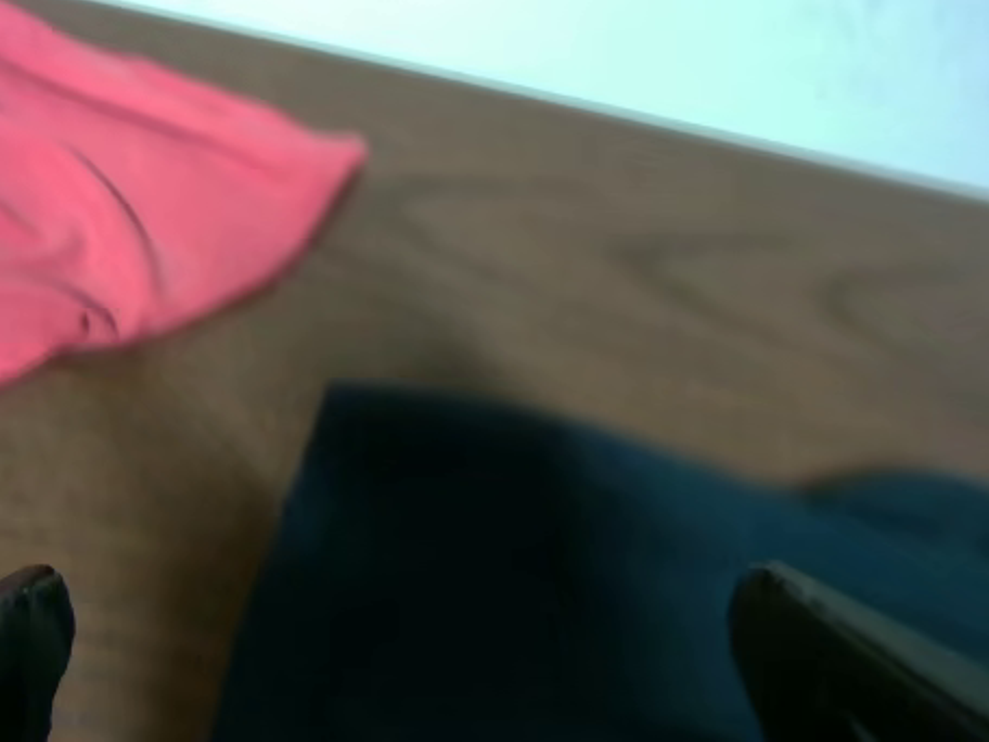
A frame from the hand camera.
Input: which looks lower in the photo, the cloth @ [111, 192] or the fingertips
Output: the fingertips
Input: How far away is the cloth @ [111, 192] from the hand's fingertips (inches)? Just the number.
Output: 8.8
